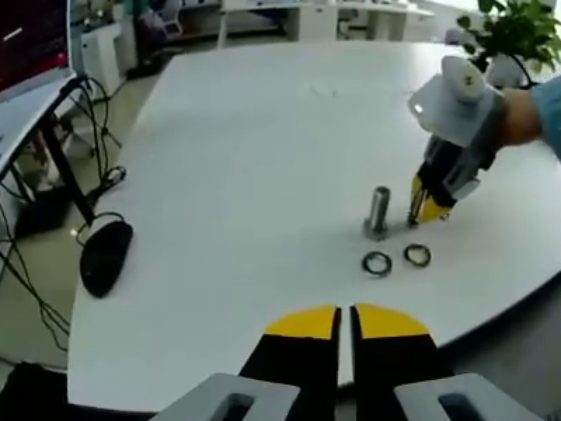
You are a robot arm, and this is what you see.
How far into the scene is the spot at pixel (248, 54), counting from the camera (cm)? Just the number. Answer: 100.0
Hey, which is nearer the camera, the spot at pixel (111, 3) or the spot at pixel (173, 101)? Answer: spot at pixel (173, 101)
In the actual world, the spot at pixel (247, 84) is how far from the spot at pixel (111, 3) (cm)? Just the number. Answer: 432.3
